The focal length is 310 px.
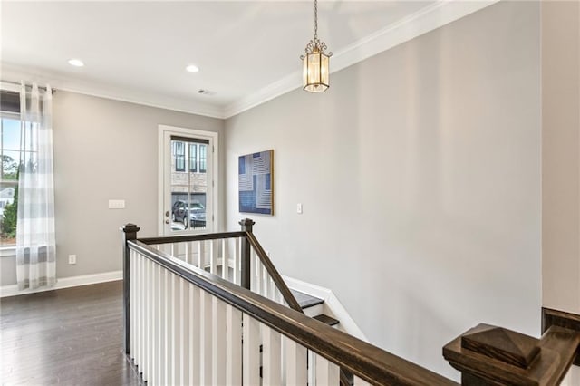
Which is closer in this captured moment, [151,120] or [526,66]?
[526,66]

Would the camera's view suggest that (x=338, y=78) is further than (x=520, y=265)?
Yes

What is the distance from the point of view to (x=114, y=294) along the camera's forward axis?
393cm

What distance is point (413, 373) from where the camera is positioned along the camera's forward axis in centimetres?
62

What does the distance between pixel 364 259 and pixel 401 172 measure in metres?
0.95

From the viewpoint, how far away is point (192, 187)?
17.3ft

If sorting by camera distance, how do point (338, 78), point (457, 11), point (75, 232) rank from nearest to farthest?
1. point (457, 11)
2. point (338, 78)
3. point (75, 232)

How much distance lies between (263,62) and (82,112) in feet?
8.67

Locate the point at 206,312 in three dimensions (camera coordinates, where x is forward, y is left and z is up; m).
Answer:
(1.37, 0.36, -0.52)

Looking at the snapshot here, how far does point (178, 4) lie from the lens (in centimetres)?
255

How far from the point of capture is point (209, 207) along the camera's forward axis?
5461 millimetres

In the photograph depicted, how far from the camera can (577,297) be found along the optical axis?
34.7 inches

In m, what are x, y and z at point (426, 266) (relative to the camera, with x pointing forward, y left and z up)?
(2.66, -1.15, -0.62)

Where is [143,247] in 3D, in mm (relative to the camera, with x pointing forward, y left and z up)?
(2086, 970, -363)

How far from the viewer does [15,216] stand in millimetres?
3896

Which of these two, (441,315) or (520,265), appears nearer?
(520,265)

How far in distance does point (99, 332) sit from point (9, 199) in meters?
2.31

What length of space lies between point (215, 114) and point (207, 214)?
68.7 inches

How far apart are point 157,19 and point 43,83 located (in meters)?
2.33

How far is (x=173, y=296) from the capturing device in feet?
5.41

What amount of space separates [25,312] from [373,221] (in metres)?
3.74

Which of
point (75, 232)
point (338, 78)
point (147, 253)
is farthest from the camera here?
point (75, 232)

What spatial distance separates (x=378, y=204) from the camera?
305 centimetres
